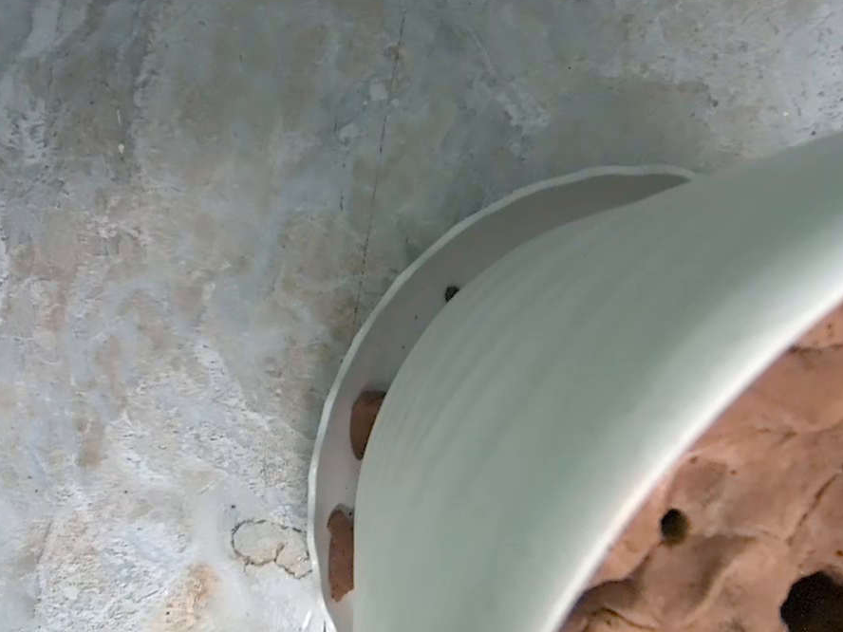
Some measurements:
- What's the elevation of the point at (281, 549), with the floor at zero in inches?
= 0.0
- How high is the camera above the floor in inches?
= 8.9
